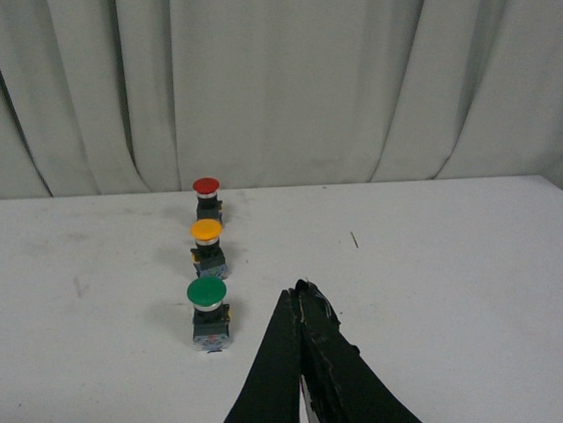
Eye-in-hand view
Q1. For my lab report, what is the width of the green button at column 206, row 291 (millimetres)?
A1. about 36 millimetres

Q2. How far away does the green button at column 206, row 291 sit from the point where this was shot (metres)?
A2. about 0.383 metres

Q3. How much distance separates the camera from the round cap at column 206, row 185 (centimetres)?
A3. about 56.3 centimetres

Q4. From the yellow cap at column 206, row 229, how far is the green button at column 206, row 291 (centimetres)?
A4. about 10.5 centimetres

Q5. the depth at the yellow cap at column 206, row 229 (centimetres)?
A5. about 47.2 centimetres

